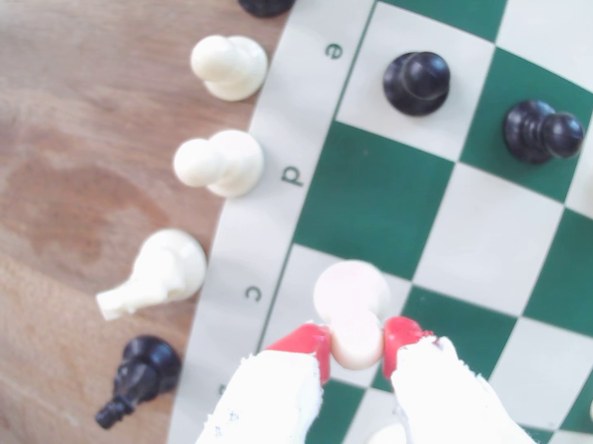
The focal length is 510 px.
viewer distance to the spot at x=375, y=234 = 14 cm
camera depth of the spot at x=359, y=89 = 14 cm
the spot at x=129, y=213 observed depth = 15 cm
d_depth(the spot at x=75, y=386, the spot at x=380, y=64) = 3 cm
the spot at x=193, y=304 observed depth = 16 cm
